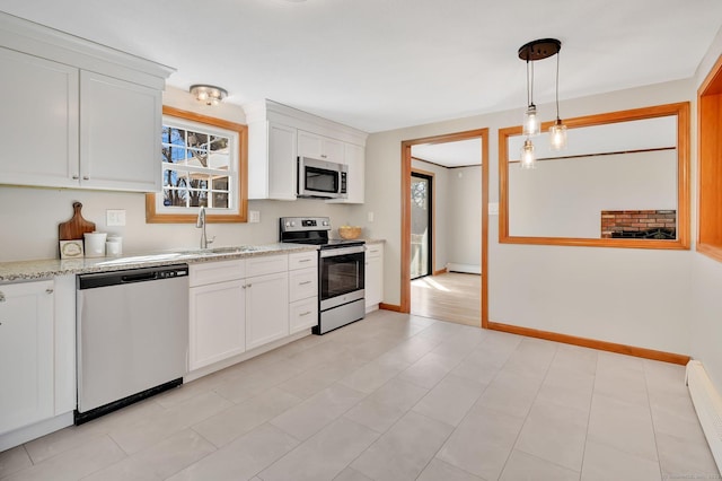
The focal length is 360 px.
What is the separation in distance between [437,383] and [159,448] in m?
1.73

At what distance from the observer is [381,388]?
2479 mm

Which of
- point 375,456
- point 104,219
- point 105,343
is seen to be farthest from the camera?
point 104,219

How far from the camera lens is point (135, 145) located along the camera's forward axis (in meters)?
2.53

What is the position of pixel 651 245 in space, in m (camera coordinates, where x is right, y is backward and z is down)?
(2.43, -3.03, 0.04)

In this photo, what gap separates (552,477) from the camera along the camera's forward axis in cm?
164

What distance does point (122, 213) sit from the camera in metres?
2.71

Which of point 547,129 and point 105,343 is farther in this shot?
point 547,129

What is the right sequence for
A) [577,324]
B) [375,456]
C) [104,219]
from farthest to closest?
[577,324]
[104,219]
[375,456]

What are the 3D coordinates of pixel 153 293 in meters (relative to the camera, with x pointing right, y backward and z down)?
(-1.31, -2.29, 0.33)

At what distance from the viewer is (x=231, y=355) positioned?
9.12 feet

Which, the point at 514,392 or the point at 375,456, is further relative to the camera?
the point at 514,392

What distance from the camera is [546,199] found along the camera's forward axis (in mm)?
6582

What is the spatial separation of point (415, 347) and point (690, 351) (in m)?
2.16

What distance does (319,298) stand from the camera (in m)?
3.60

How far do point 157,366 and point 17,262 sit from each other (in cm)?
106

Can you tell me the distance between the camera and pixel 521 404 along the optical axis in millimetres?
2279

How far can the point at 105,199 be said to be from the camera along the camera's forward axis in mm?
2625

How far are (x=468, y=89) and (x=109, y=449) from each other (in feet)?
11.4

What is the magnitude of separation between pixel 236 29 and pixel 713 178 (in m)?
3.43

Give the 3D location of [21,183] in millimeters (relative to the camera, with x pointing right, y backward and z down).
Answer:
(-1945, -2074, -327)

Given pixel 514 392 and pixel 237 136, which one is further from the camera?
pixel 237 136

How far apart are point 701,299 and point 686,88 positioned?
5.49ft
